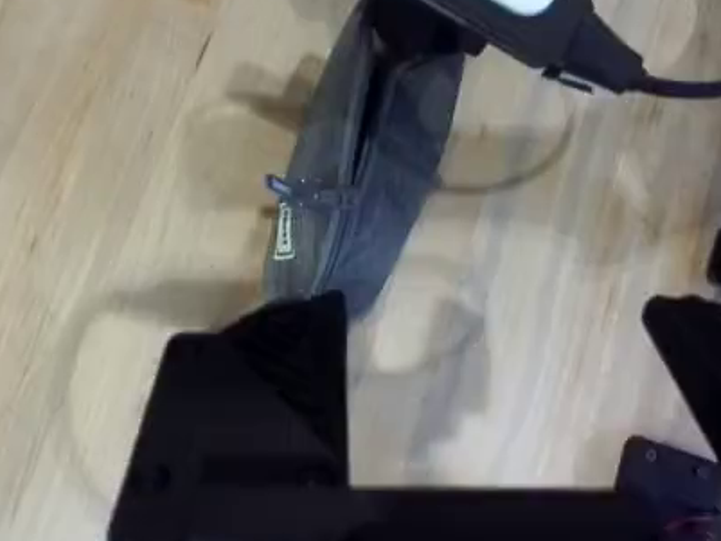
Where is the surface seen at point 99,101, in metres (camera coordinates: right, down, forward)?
(-0.180, -0.117, 0.447)

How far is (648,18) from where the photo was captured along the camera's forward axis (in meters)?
0.519

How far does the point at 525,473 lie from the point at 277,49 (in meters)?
0.350

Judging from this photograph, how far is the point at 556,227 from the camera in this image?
48.8 cm

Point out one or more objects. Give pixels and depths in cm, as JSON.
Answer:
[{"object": "bag", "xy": [364, 164], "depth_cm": 37.3}]

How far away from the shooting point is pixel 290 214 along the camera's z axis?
1.341 ft

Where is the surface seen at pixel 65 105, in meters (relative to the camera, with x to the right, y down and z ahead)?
(-0.202, -0.113, 0.444)

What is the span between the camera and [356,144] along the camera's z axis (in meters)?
0.370

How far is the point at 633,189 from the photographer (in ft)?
1.641

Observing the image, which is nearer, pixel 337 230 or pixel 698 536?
pixel 337 230

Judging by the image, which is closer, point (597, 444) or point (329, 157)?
point (329, 157)

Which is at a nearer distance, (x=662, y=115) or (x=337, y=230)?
(x=337, y=230)

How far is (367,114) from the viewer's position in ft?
1.234

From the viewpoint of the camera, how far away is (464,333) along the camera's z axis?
46.8cm

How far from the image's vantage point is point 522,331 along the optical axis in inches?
18.68

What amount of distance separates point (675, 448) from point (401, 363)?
21.1cm

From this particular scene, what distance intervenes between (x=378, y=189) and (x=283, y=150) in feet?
0.386

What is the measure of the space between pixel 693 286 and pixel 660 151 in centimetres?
10.6
